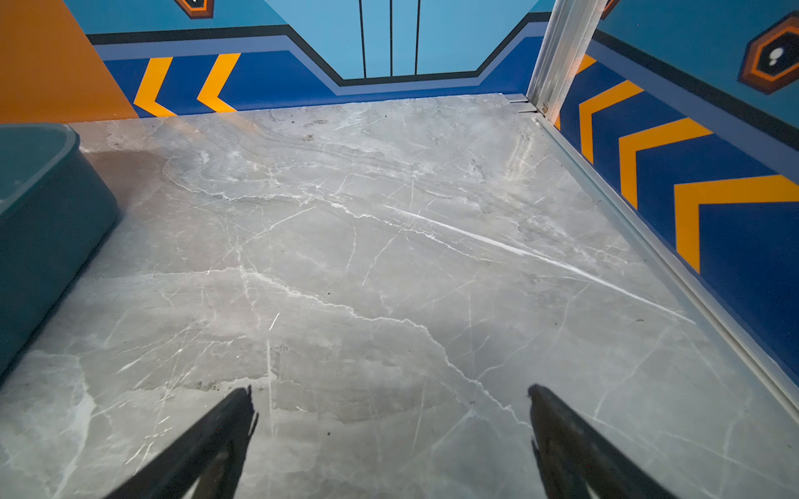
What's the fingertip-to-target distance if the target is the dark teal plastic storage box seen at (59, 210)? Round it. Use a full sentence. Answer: The gap from the gripper tips to the dark teal plastic storage box is around 25 cm.
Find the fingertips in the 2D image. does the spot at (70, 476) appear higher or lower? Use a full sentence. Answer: In the 2D image, the spot at (70, 476) appears lower than the fingertips.
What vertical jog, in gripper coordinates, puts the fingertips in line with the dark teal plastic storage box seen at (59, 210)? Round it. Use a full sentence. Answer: For the arm to point straight at the dark teal plastic storage box seen at (59, 210), its up/down shift in the gripper's frame is 2 cm up.
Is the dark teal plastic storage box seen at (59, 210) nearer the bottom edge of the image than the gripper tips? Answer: No.
